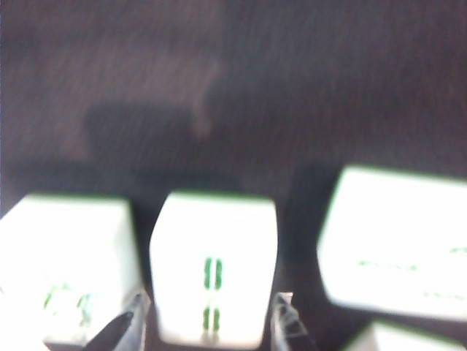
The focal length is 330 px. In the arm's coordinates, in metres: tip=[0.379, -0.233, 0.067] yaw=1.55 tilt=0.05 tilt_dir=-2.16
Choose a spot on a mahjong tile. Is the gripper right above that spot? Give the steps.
Mahjong tile: at (213, 268)
Where the gripper would land: (208, 305)
Offset right in the image ≈ 0.002 m
Offset up in the image ≈ 0.015 m
Image right, in the arm's axes = (cos(yaw), sin(yaw)) = (cos(1.55), sin(1.55)) = (0.021, 1.000)
Image up, in the arm's axes = (-sin(yaw), cos(yaw)) = (-1.000, 0.021)
Move = offset right · image right + offset up · image up = 0.002 · (0.021, 1.000) + 0.015 · (-1.000, 0.021) = (-0.015, 0.002) m
Target = tip + move = (0.379, -0.233) + (-0.015, 0.002) = (0.364, -0.231) m
Distance to move = √((-0.015)² + 0.002²) = 0.015 m
Lined up (within 0.02 m)? 0.015 < 0.02, so yes
